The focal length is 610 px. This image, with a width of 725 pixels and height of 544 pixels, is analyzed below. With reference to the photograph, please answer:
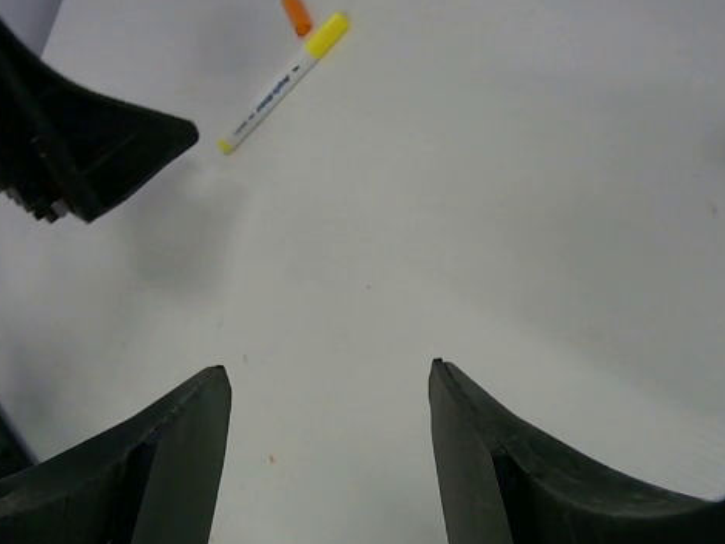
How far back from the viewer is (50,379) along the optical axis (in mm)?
512

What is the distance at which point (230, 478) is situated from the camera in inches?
14.34

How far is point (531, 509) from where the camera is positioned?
0.066 meters

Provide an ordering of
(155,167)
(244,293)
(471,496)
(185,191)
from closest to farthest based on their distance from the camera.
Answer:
(471,496) → (155,167) → (244,293) → (185,191)

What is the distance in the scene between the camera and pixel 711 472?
0.737 ft

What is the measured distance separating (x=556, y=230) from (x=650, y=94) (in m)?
0.070

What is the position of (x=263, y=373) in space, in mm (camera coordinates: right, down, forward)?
(-60, 62, 367)

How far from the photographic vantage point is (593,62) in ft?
0.943

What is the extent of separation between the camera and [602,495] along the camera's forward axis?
69 mm

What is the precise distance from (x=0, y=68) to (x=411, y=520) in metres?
0.278

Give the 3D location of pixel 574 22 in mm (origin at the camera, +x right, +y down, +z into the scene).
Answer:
(101, -119, 297)

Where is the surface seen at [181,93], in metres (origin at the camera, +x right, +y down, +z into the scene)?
(-0.142, -0.140, 0.479)

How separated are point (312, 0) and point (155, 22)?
0.610 feet

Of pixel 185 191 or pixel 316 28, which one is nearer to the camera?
pixel 316 28

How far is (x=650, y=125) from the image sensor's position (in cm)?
26.6

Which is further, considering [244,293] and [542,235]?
[244,293]

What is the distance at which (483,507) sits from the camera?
0.089 m

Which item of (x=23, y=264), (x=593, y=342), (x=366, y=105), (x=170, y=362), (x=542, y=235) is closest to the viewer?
(x=593, y=342)

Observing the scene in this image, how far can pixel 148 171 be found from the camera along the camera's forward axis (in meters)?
0.335

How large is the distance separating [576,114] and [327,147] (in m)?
0.149

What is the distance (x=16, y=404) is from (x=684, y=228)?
1.795 feet

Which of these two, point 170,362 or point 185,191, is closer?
point 170,362

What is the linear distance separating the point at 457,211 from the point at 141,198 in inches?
11.13
